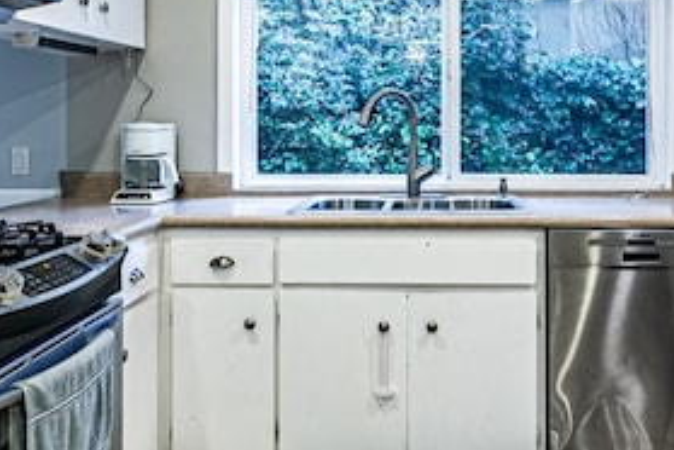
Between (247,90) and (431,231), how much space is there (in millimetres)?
1128

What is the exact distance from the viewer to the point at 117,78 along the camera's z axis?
10.6 ft

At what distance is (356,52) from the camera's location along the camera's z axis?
3.22m

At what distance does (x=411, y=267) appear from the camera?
8.44 feet

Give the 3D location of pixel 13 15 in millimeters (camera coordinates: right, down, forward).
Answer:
(-880, -578, 2236)

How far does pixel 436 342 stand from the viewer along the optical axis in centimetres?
260

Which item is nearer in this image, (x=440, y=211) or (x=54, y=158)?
(x=440, y=211)

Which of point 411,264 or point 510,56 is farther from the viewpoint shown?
point 510,56

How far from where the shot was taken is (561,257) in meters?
2.51

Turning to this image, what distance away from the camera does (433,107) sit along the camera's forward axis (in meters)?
3.21

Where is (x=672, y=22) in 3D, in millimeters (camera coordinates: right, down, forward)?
(1323, -791, 2965)

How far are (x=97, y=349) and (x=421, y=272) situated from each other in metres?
1.05

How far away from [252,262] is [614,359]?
1200mm

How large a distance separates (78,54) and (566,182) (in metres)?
2.01

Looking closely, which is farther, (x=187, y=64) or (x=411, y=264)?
(x=187, y=64)

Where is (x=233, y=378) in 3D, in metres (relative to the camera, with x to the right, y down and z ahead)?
(-0.32, 0.48, 2.70)

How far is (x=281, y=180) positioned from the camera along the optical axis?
3308mm

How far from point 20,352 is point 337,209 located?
1594 millimetres

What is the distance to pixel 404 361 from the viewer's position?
262 centimetres

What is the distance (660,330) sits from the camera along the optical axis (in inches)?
98.3

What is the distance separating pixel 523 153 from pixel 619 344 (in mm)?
957
